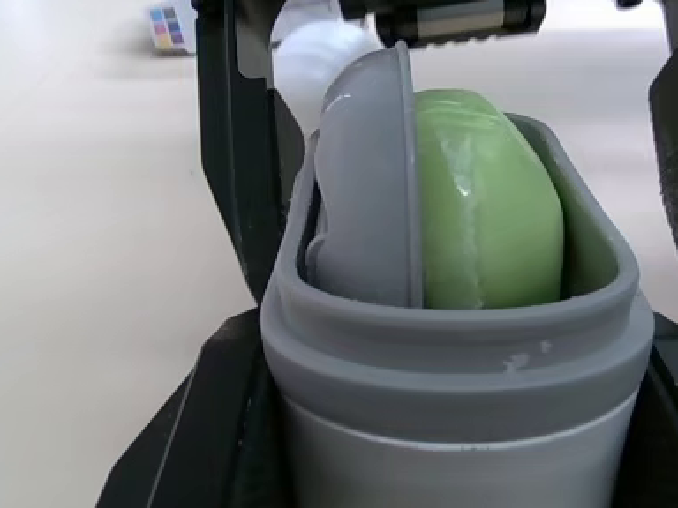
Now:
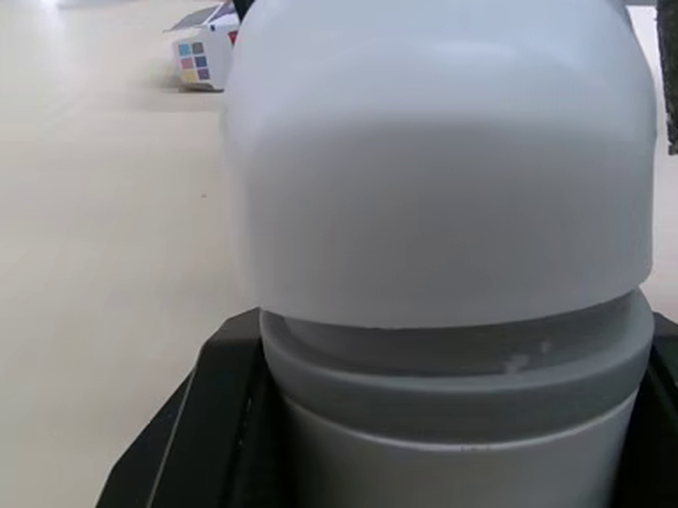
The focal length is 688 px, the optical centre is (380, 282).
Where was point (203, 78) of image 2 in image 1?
[177, 43]
